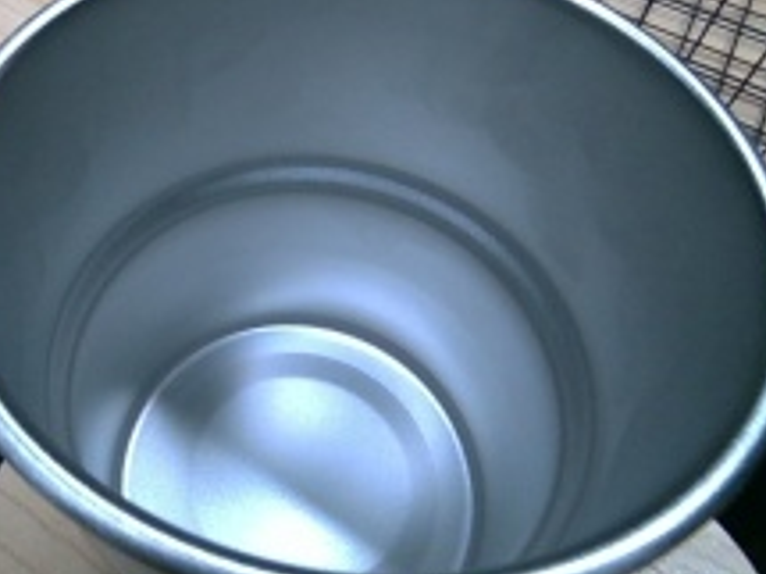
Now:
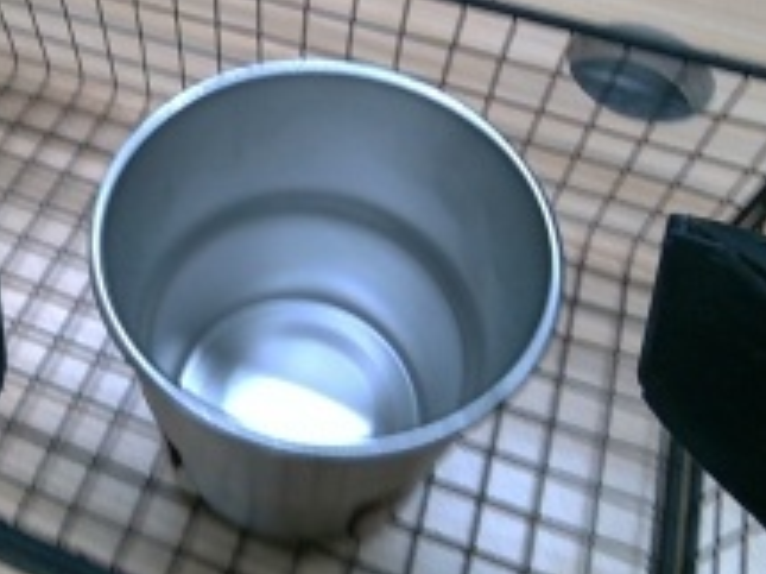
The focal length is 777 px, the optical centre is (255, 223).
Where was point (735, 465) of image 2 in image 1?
on the gripper
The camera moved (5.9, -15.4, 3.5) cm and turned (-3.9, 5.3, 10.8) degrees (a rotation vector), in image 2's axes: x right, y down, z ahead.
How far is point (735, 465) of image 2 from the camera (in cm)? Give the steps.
Same point in image 1: it moves with the camera, so can't triangulate
Depth ≈ 7.9 cm
